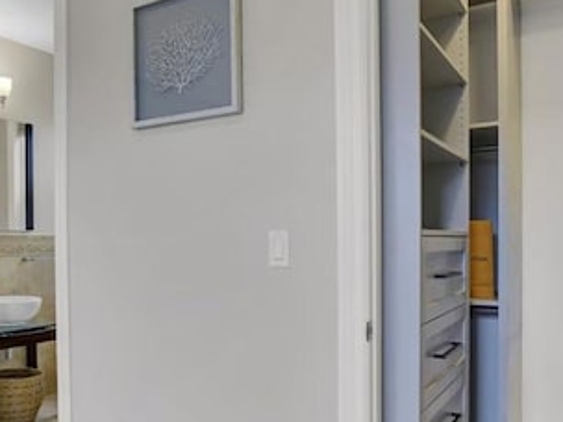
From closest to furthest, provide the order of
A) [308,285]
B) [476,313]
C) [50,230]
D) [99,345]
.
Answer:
[308,285] < [99,345] < [476,313] < [50,230]

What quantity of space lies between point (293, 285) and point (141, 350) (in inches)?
24.5

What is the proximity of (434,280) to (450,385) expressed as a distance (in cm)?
48

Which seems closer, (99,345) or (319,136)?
(319,136)

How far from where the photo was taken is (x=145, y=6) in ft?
6.57

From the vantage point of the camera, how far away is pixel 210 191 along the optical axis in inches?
73.7

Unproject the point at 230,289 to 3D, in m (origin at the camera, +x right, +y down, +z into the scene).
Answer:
(-0.16, 0.25, 1.82)

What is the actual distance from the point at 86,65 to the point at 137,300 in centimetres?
89

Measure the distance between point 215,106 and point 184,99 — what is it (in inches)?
5.1

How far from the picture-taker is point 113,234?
205 cm

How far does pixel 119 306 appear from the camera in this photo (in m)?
2.03

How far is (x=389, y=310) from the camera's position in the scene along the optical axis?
68.2 inches

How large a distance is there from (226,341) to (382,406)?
489mm

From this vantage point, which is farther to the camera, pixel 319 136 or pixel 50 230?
pixel 50 230

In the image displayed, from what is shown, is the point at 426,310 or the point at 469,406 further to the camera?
the point at 469,406

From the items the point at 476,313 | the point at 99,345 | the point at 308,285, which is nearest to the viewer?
the point at 308,285

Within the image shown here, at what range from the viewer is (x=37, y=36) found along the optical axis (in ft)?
13.0

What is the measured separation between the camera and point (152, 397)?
1.94 metres

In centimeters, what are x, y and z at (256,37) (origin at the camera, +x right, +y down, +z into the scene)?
(-8, -51, 182)

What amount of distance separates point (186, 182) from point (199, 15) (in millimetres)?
522

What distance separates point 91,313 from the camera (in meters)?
2.09

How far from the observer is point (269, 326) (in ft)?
5.77

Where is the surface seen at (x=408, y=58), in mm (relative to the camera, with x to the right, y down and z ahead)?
(336, -413, 1744)
